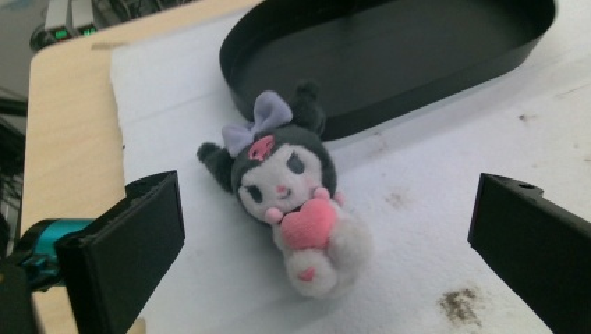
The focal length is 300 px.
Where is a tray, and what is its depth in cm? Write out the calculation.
Position in the image: (390, 53)
Edge pixels: (222, 69), (510, 69)
Size in pixels = 510 - 222 = 288 px
Real size ≈ 24.2 cm
Distance = focal length × real size / size in pixels = 300 × 24.2 / 288 = 25.2 cm
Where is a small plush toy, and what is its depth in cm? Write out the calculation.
Position in the image: (272, 167)
Edge pixels: (253, 116), (365, 266)
Size in pixels = √((365 - 253)² + (266 - 116)²) = 187 px
Real size ≈ 11.1 cm
Distance = focal length × real size / size in pixels = 300 × 11.1 / 187 = 17.8 cm
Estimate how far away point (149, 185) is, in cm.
8.2
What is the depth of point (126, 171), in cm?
23.9
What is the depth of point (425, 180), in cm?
21.6
